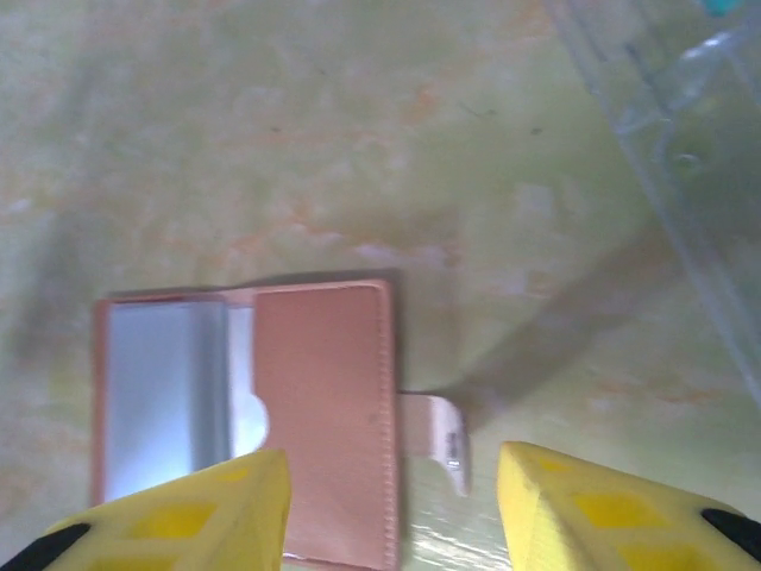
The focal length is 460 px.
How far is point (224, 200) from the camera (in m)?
0.206
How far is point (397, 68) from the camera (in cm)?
17.6
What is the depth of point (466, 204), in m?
0.162
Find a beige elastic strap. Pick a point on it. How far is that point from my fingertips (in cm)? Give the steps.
Where the fingertips would meet: at (392, 467), depth ≈ 9.3 cm
Beige elastic strap: at (432, 425), depth ≈ 16.1 cm
Forward = object depth - fingertip depth = 16.1 - 9.3 = 6.8 cm
Right of the fingertips ≈ 1.5 cm
Down from the fingertips ≈ 1.2 cm
Distance = √(forward² + right² + down²) = √(6.8² + 1.5² + 1.2²) = 7.1 cm
